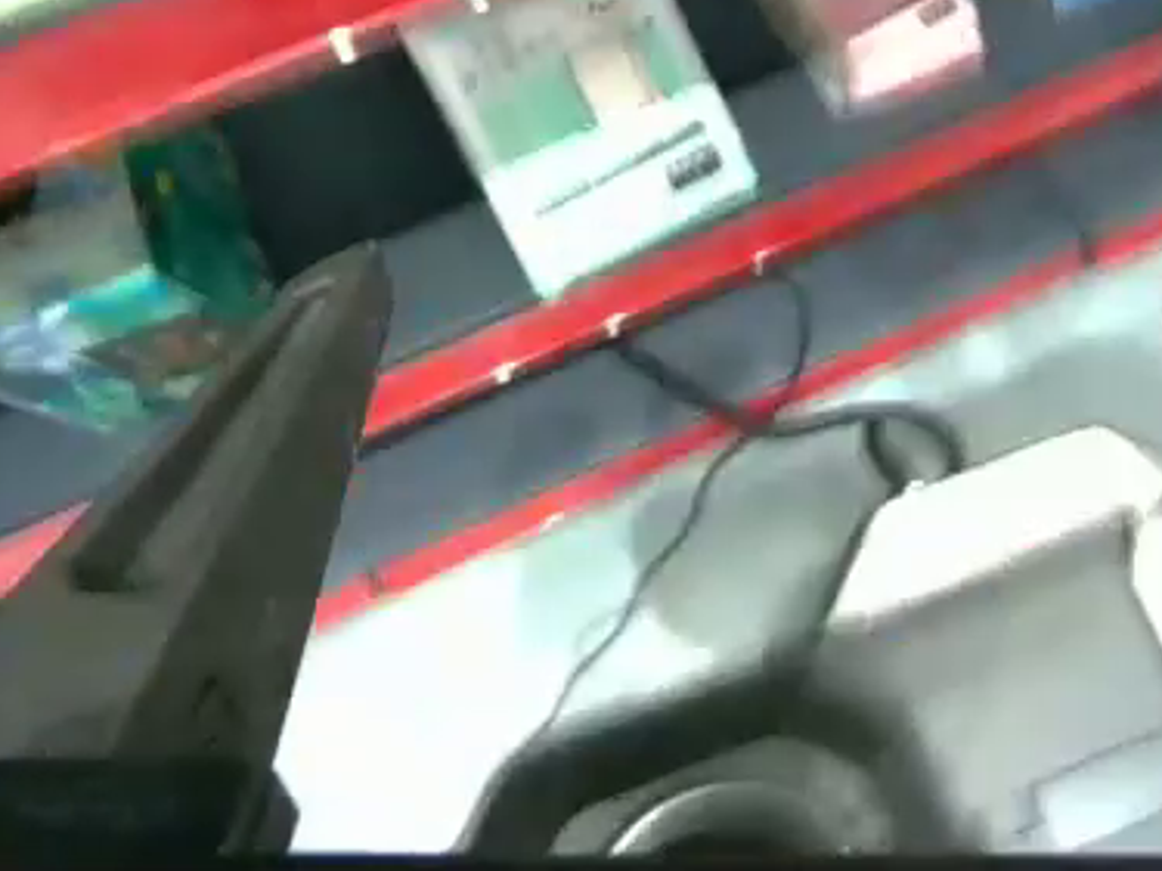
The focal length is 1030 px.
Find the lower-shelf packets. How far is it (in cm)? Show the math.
Position in the image: (590, 110)
Opposite edges: (472, 165), (698, 50)
Apparent span = √((698 − 472)² + (165 − 50)²) = 254 px
Physical span ≈ 16.9 cm
Distance = focal length × physical span / apparent span = 1030 × 16.9 / 254 = 68.5 cm
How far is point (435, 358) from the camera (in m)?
0.687
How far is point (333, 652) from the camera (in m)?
1.116
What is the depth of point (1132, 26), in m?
0.803
